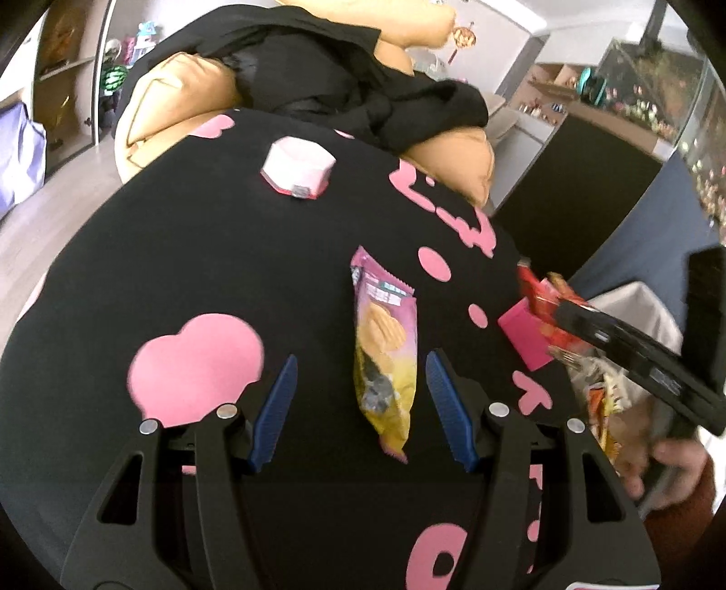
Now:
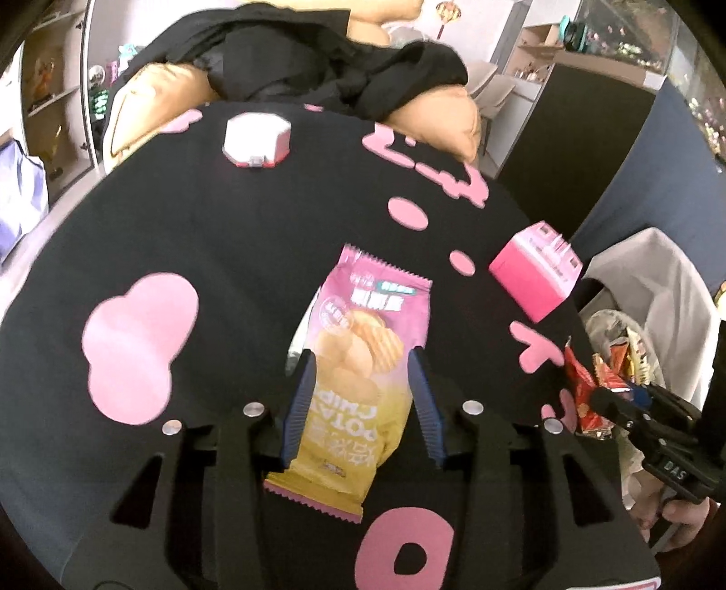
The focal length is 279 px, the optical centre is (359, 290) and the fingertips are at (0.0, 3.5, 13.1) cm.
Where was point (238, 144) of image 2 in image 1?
[284, 171]
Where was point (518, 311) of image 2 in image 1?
[520, 362]
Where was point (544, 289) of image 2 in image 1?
[541, 344]
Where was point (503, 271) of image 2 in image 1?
[510, 326]
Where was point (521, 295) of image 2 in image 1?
[522, 348]
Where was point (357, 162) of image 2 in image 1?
[387, 201]
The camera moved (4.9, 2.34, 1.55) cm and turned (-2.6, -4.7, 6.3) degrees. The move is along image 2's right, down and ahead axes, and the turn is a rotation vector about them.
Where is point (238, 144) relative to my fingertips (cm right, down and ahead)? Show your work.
Same point in image 1: (284, 171)
Lens distortion: too large to triangulate
Depth ≈ 21.5 cm
Right of the camera ≈ -11.2 cm
Down from the camera ≈ -13.5 cm
From the fingertips = (right, down, depth) - fingertips = (-11.2, -13.5, 21.5) - (0.0, 3.5, 13.1) = (-11.2, -17.0, 8.4) cm
Between the fingers? no
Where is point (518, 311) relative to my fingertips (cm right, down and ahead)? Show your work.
Same point in image 1: (520, 362)
Lens distortion: too large to triangulate
Depth ≈ 21.8 cm
Right of the camera ≈ 14.1 cm
Down from the camera ≈ 1.9 cm
From the fingertips = (right, down, depth) - fingertips = (14.1, 1.9, 21.8) - (0.0, 3.5, 13.1) = (14.1, -1.6, 8.7) cm
Between the fingers? no
